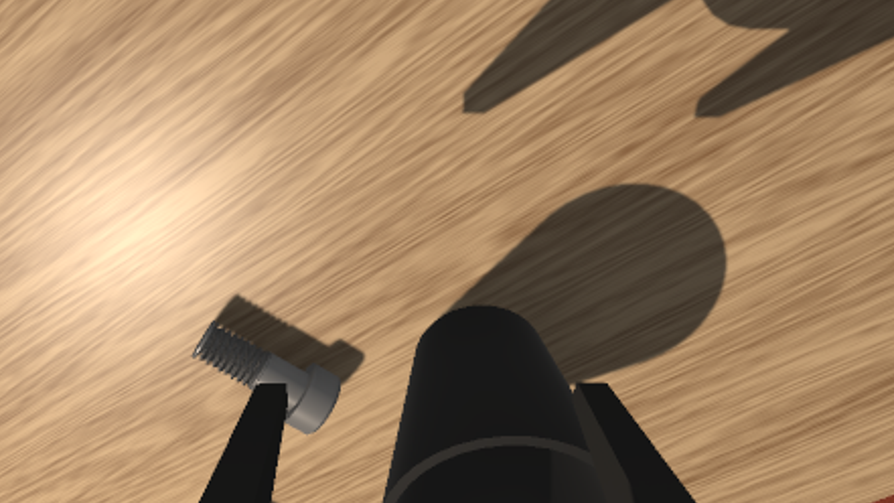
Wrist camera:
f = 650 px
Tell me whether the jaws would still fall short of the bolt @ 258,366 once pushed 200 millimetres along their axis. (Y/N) N
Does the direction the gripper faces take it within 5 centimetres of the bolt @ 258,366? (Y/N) N
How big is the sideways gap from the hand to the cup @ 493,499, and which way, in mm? 28 millimetres right.
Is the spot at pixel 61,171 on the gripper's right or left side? I'd say left.
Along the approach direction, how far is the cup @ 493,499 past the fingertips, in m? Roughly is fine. Something like 0.05 metres.
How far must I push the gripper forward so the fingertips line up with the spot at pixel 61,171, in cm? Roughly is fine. 10 centimetres or so.
